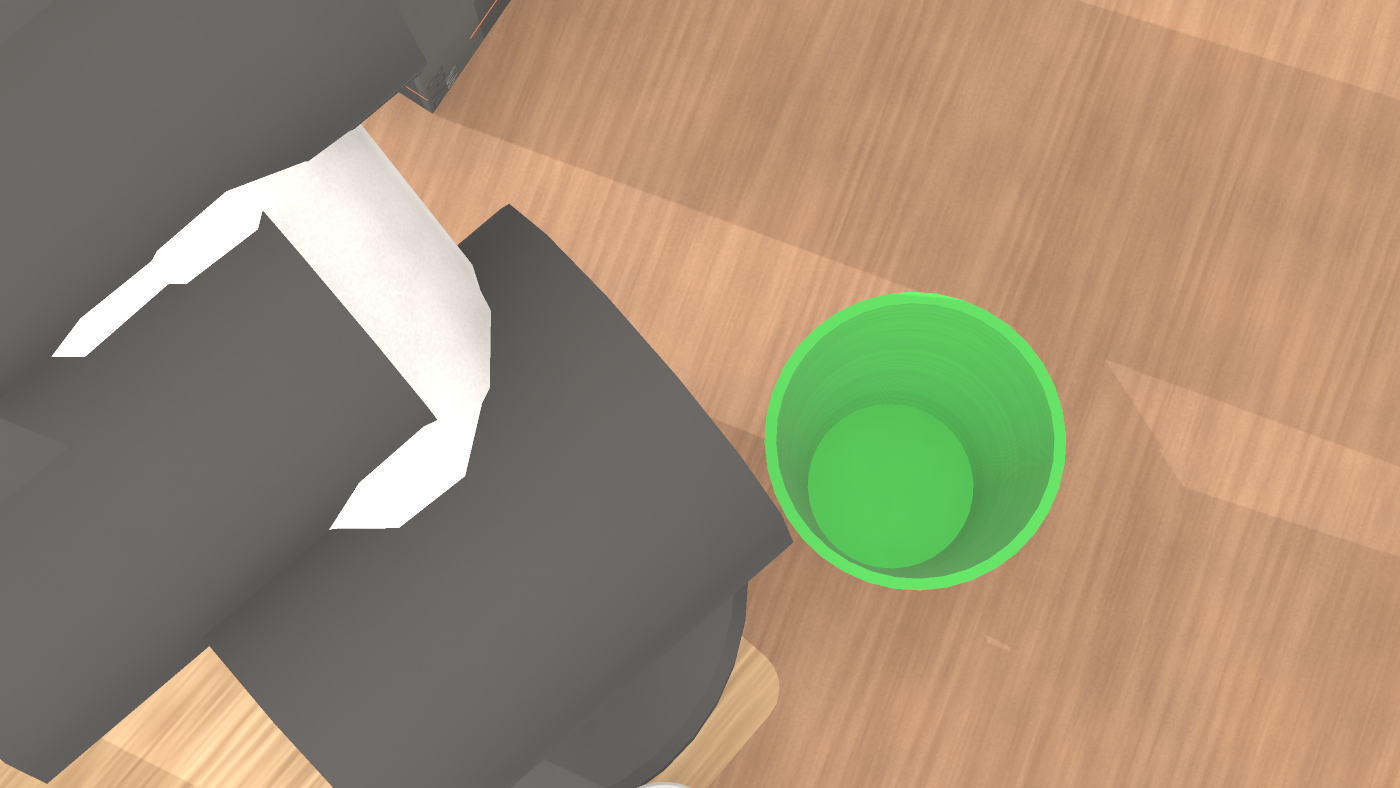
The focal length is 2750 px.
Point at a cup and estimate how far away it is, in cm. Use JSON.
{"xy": [915, 441], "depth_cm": 80.7}
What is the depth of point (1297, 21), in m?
0.831
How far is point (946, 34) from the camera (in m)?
0.830
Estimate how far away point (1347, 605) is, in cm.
80.3
